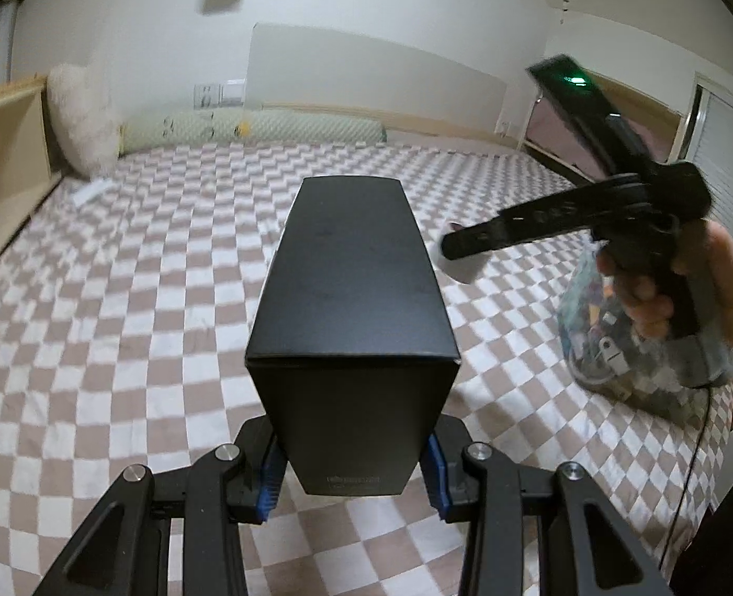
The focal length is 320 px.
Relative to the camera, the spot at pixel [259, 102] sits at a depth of 90 centimetres.
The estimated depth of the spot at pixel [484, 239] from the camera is 18 centimetres.
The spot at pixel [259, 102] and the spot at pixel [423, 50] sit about 67 centimetres from each other.
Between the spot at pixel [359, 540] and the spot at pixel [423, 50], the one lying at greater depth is the spot at pixel [423, 50].
